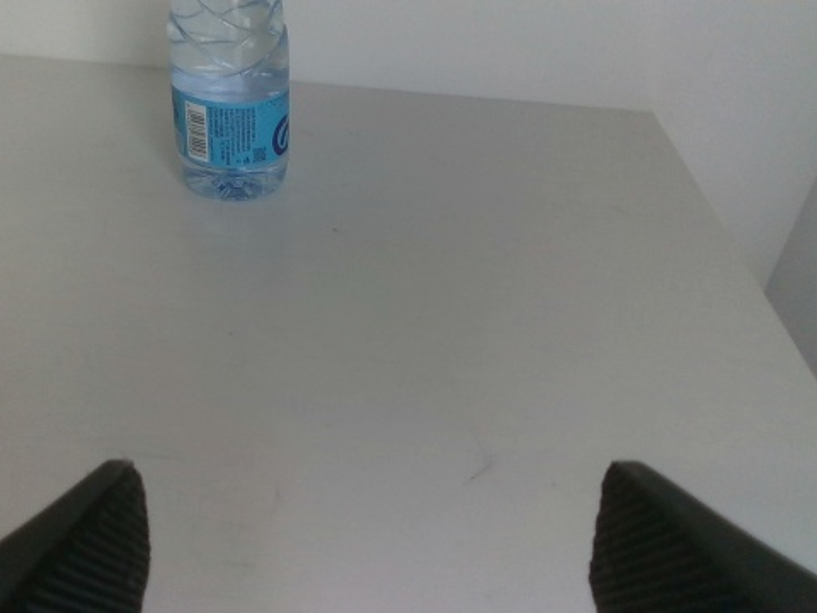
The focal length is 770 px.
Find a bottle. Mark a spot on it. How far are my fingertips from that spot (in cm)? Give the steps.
Where the fingertips would meet: at (371, 517), depth ≈ 11.9 cm
Bottle: at (227, 33), depth ≈ 40.3 cm
Ahead = object depth - fingertip depth = 40.3 - 11.9 = 28.4 cm
Right of the fingertips ≈ -5.8 cm
Down from the fingertips ≈ -17.7 cm
Straight-line distance = sqrt(ahead^2 + right^2 + down^2) = sqrt(28.4^2 + (-5.8)^2 + (-17.7)^2) = 34.0 cm
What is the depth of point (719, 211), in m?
0.67
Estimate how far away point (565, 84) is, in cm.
60.8
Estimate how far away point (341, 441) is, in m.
0.30
